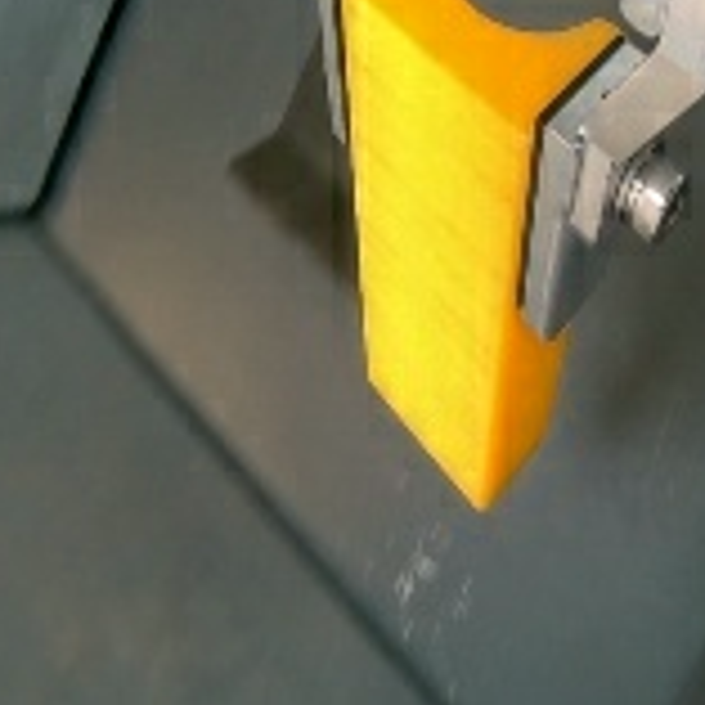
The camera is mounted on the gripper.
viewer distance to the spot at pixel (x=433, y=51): 12 centimeters
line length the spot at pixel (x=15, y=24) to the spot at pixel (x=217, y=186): 18 centimeters
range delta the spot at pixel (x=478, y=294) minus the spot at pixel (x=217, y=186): -34 centimeters
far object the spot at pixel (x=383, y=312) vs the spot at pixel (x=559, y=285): The spot at pixel (x=383, y=312)
